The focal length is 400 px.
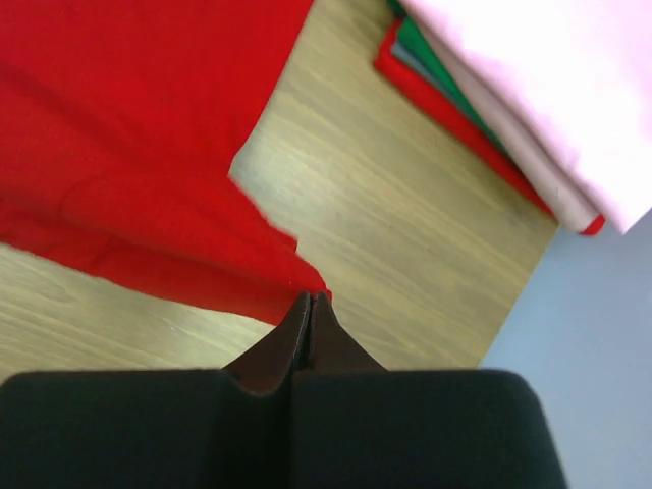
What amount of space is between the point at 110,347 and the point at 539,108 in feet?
1.13

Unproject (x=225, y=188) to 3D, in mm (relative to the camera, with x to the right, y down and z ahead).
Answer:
(-73, -41, 285)

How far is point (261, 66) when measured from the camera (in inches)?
11.22

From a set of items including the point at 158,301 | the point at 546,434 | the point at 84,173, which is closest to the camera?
the point at 546,434

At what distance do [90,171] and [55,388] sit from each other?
0.26 metres

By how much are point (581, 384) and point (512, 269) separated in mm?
116

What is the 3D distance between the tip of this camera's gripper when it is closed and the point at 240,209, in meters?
0.15

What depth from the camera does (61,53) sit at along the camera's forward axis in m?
0.25

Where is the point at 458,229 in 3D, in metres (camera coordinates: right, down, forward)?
(0.120, -0.016, 0.367)

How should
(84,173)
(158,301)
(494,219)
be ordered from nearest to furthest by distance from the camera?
(84,173) → (158,301) → (494,219)

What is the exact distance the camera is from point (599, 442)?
12.16 inches

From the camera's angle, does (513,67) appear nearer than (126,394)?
No

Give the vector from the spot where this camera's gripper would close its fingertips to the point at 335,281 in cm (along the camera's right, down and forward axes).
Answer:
(1.2, 1.0, 19.0)

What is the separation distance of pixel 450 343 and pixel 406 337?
0.05 metres

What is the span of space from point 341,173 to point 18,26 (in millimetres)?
227

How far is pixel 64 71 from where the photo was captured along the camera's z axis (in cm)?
24.8

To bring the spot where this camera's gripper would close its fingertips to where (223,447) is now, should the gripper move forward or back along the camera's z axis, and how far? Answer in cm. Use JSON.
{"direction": "back", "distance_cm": 11.0}

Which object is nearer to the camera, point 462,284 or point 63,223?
point 63,223

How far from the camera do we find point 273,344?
0.309 ft

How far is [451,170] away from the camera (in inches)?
13.97

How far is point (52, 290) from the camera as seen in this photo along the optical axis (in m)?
0.28

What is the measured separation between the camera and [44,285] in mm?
274

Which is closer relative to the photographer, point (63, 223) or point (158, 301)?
point (63, 223)

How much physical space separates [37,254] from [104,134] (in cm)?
9.3

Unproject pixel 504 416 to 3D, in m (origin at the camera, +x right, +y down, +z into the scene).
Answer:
(0.014, 0.013, 0.031)

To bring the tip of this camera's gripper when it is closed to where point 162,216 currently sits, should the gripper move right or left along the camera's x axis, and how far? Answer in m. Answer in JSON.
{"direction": "left", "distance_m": 0.102}

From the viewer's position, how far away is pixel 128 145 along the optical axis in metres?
0.26
